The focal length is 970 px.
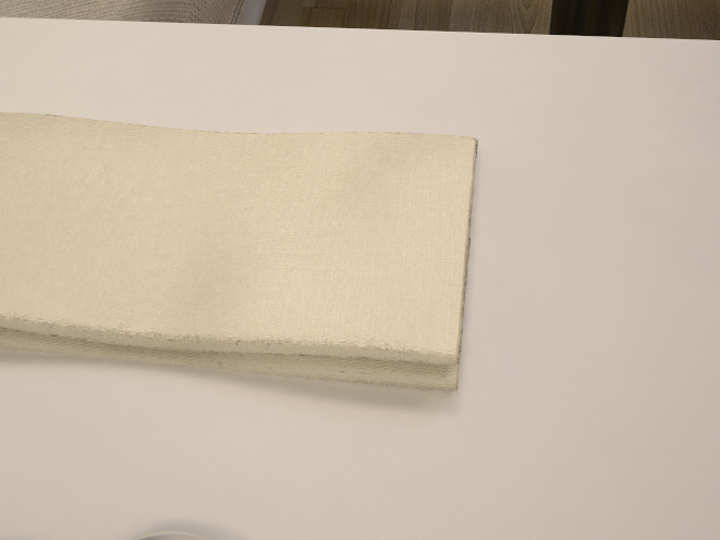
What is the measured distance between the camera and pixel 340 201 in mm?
451

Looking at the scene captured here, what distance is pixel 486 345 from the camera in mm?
422

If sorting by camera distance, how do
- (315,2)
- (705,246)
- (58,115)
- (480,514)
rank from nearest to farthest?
(480,514), (705,246), (58,115), (315,2)

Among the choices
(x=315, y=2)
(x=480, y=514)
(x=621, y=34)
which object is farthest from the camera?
(x=315, y=2)

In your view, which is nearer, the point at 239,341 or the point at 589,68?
the point at 239,341

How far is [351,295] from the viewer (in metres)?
0.41

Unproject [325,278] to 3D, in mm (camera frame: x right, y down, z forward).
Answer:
(-15, 3, 421)

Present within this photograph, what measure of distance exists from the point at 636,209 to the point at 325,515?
21 cm

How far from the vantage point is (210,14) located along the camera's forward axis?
99 cm

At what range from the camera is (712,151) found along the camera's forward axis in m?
0.48

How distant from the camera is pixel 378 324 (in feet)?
1.32

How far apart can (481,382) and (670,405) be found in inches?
3.0

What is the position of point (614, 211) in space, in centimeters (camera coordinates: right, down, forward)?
(12, -3, 46)

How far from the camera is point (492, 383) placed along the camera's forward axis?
41cm

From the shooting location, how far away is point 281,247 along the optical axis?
17.2 inches

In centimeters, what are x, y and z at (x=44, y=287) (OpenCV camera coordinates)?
(-14, 1, 43)

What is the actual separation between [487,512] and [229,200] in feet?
0.62

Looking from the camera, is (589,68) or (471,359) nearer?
(471,359)

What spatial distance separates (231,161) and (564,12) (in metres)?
0.91

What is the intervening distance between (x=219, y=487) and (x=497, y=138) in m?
0.23

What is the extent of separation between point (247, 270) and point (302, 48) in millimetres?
175

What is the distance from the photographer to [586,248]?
0.45m

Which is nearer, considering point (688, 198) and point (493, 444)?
point (493, 444)
